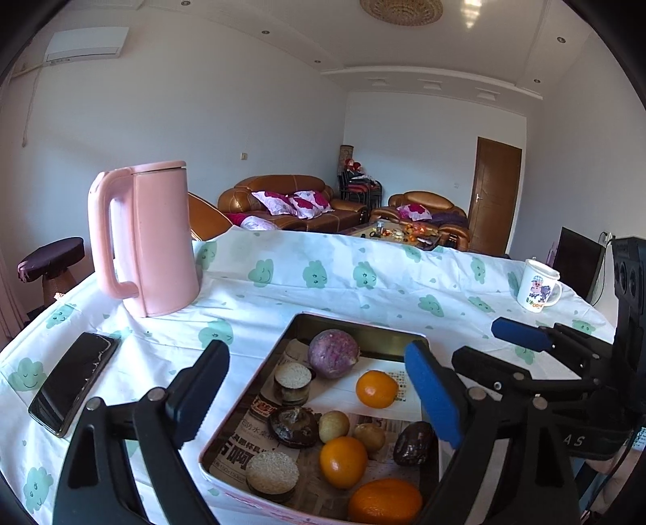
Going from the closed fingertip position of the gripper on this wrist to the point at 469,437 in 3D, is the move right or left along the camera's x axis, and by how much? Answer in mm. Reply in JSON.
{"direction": "right", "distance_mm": 46}

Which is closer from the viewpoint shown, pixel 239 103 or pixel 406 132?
pixel 239 103

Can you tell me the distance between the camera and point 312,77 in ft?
10.112

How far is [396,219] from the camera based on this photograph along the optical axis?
133.19 inches

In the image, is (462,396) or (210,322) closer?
(462,396)

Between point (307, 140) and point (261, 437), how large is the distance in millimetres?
4080

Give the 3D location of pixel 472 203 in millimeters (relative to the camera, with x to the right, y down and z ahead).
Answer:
(2754, -1283, 3566)

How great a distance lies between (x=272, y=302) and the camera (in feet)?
1.158

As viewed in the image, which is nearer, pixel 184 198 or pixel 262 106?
pixel 184 198

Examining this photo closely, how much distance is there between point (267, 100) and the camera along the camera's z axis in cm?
259.4

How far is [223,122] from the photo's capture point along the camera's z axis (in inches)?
87.63

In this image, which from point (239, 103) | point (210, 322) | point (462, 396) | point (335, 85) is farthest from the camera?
point (335, 85)

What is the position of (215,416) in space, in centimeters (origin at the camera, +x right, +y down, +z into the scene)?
(-8.8, 12.3, 17.9)

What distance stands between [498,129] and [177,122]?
15.717ft

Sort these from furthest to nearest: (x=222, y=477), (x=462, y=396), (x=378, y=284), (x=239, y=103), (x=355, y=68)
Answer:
(x=355, y=68)
(x=239, y=103)
(x=378, y=284)
(x=222, y=477)
(x=462, y=396)

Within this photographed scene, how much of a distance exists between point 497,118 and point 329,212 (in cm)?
360.5

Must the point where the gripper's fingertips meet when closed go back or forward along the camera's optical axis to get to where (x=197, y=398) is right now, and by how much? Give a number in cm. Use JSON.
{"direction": "back", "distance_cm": 5.6}

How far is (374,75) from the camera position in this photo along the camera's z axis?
3002 millimetres

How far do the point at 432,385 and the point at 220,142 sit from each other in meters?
2.922

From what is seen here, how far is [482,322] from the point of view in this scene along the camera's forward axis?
0.340 metres

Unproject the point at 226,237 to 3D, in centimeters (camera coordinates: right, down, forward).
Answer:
(-17.1, -7.4, 44.8)

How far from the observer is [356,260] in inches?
18.34

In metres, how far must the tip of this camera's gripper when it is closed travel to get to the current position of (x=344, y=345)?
0.103

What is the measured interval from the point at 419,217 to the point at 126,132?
3.712 meters

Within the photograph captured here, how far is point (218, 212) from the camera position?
1.241 m

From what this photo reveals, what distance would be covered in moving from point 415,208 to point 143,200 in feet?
12.287

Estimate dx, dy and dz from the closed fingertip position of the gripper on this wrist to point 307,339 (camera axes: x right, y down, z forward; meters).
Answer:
(-0.010, 0.038, 0.149)
